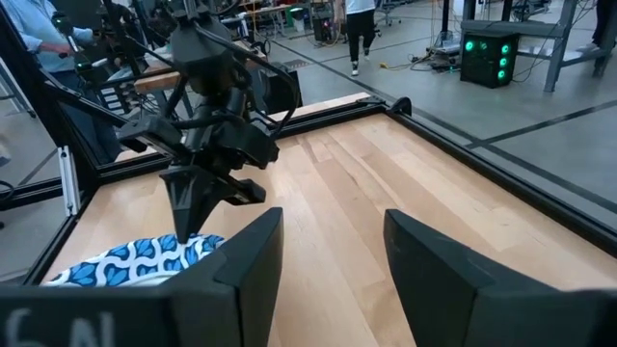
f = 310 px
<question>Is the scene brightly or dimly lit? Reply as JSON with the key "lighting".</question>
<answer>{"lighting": "bright"}</answer>
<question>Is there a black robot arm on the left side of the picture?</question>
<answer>Yes, there is.</answer>
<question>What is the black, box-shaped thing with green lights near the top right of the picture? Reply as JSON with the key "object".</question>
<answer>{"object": "computer case"}</answer>
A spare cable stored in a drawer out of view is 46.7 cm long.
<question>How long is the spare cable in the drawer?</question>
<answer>46.7 cm</answer>
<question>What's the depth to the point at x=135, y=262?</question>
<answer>36 cm</answer>
